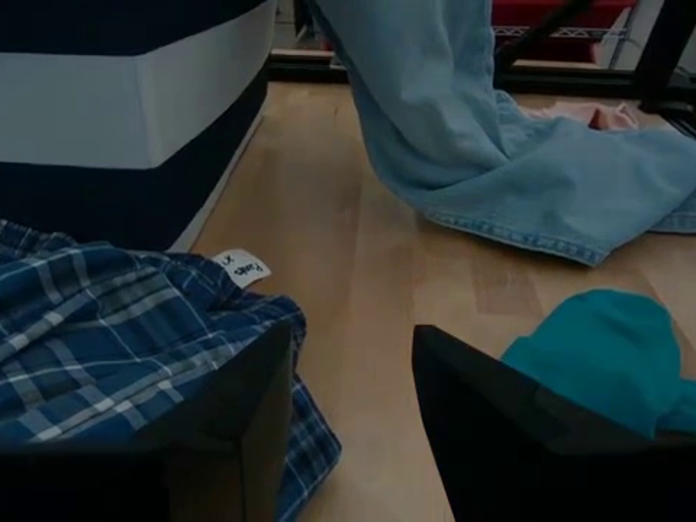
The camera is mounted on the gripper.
### Give me the range from the camera to the spot at pixel (321, 254). Report lengths in cm. Return JSON.
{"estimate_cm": 35.7}

### What is the distance between the camera and the spot at pixel (36, 427), in cm? Return JSON.
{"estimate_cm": 13.0}

### Which is closer to where the photo was taken from, the spot at pixel (509, 377) or the spot at pixel (242, 308)? Return JSON.
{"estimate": "spot at pixel (509, 377)"}

### Compute the depth of the spot at pixel (306, 344) in camera coordinates. Report lengths in cm. Return JSON.
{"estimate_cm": 28.4}

### What's the range from the camera to the spot at pixel (688, 308), in cm? Return JSON.
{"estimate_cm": 33.4}

